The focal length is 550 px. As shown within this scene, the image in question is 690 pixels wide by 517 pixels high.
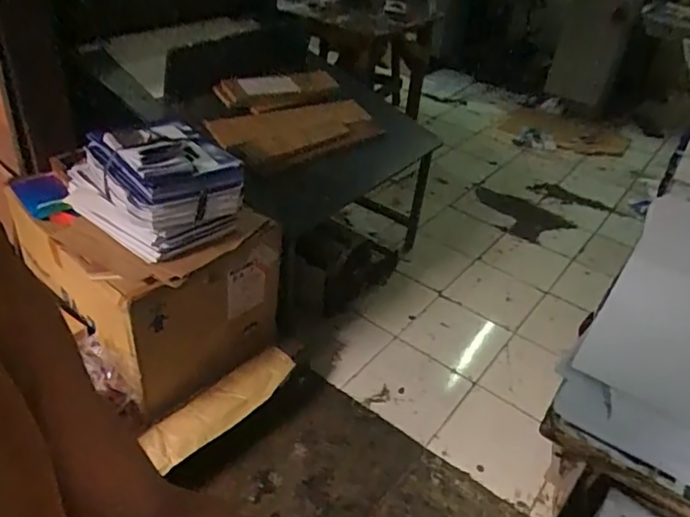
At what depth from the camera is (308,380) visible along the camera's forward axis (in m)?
1.725

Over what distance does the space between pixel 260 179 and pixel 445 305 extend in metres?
0.870

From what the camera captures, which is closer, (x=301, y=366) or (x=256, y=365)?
(x=256, y=365)

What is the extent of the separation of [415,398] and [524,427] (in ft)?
1.064

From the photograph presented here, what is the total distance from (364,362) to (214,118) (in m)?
0.927

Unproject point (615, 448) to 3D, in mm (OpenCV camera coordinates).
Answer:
(268, 188, 543)

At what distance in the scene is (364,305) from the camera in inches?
76.77

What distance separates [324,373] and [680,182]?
3.692 feet

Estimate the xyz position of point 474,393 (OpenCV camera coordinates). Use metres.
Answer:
(0.404, 0.423, 1.716)

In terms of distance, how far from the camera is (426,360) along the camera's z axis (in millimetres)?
1864

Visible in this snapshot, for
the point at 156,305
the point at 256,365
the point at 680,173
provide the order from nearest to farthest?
the point at 680,173
the point at 156,305
the point at 256,365

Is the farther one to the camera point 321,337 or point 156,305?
point 321,337

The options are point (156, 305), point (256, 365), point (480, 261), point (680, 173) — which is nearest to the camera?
point (680, 173)

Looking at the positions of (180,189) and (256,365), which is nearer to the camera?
(180,189)

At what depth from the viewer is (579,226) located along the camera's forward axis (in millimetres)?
2651

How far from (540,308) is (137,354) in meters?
1.571

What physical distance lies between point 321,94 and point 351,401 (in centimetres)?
111.6

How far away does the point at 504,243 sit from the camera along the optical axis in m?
2.396

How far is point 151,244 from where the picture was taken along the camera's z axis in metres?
1.186

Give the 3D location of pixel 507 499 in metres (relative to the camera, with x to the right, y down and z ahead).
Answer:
(0.425, 0.630, 1.437)

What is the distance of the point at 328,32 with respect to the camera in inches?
107.21

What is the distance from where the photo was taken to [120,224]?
123.3cm

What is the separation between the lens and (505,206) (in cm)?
282.8
